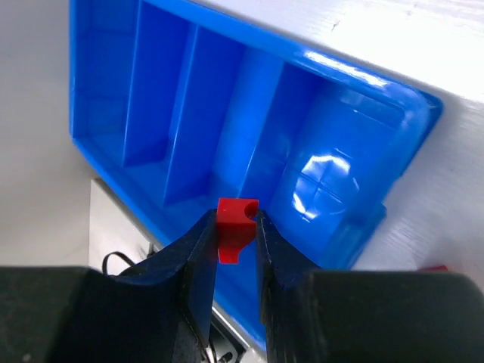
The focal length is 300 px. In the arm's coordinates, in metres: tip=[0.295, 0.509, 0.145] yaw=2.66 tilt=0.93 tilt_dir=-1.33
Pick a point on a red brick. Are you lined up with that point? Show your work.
Red brick: at (236, 218)
Where the gripper would land if it went straight down: (340, 179)
Error right in the picture ≈ 0.008 m (measured in the arm's xy plane; from this camera angle, the point appears left of the landing spot)
Error up in the picture ≈ 0.004 m
Picture right, in the arm's axes = (cos(yaw), sin(yaw)) = (cos(2.66), sin(2.66)) = (-0.886, 0.463)
Picture up, in the arm's axes = (-sin(yaw), cos(yaw)) = (-0.463, -0.886)
Move = error right · picture right + error up · picture up = 0.008 · (-0.886, 0.463) + 0.004 · (-0.463, -0.886) = (-0.009, 0.000) m
Target = tip + move = (0.295, 0.509) + (-0.009, 0.000) = (0.286, 0.509) m
Distance to move = √((-0.009)² + 0.000²) = 0.009 m
Lined up (within 0.02 m)? 0.009 < 0.02, so yes
